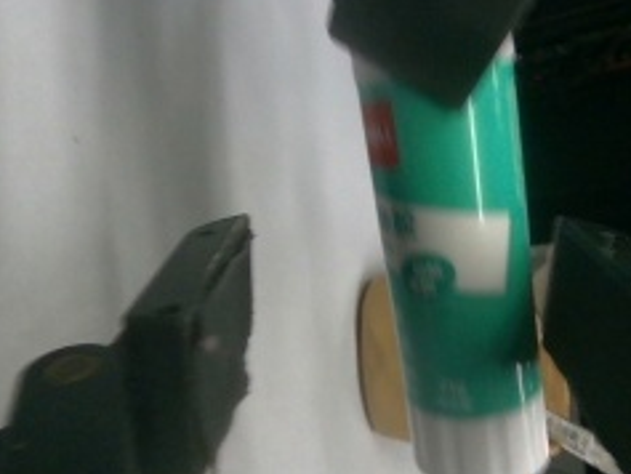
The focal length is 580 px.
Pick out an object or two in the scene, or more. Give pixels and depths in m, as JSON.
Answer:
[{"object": "green tube", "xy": [451, 243], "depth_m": 0.086}]

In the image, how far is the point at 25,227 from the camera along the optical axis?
14.4cm

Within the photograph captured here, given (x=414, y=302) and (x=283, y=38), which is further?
(x=283, y=38)

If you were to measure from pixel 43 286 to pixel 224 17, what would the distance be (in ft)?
0.389

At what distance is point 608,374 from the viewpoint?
0.252ft

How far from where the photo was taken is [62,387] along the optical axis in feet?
0.205

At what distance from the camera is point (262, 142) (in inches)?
8.78

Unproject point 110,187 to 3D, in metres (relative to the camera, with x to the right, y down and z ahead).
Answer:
(-0.057, -0.014, 0.166)

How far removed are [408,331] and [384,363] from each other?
0.160 meters

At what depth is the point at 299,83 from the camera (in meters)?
0.247

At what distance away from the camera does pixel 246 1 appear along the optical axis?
22.4cm

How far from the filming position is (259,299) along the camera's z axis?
0.697 feet

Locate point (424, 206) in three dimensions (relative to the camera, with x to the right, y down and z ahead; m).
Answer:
(0.016, -0.005, 0.086)

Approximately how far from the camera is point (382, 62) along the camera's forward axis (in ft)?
0.264

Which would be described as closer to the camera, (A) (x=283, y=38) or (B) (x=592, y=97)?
(A) (x=283, y=38)

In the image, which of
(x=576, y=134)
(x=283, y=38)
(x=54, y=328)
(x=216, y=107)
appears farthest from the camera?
(x=576, y=134)

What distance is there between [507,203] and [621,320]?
2.3 cm
